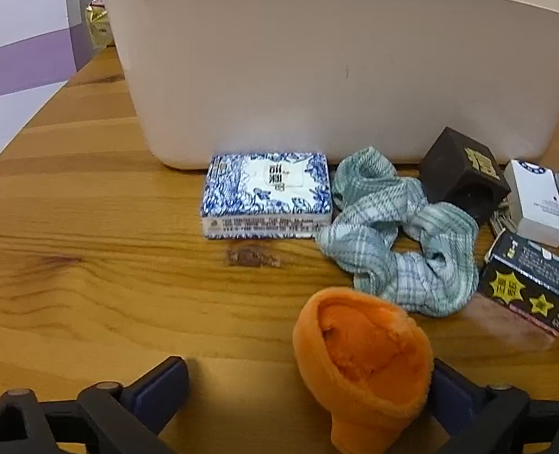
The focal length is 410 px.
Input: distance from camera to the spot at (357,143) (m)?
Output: Estimated at 0.226 m.
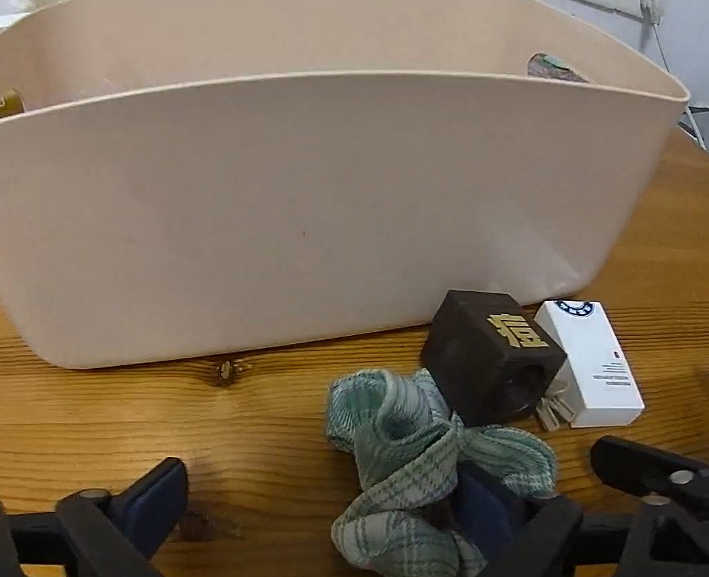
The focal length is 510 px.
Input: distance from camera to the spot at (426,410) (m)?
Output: Estimated at 0.160 m.
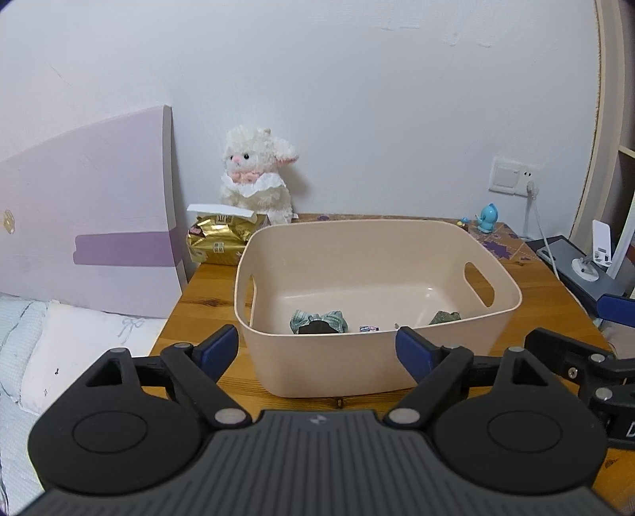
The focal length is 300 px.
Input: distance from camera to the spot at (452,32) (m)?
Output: Estimated at 0.468 m.
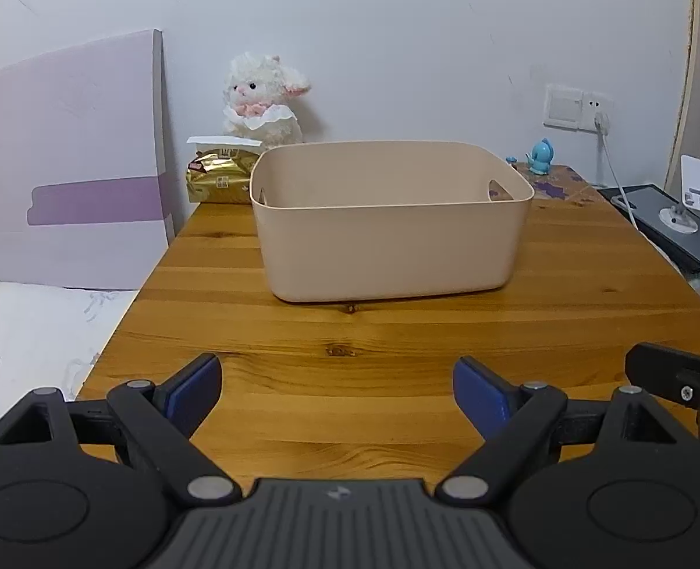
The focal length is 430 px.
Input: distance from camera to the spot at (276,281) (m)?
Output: Estimated at 0.436 m.
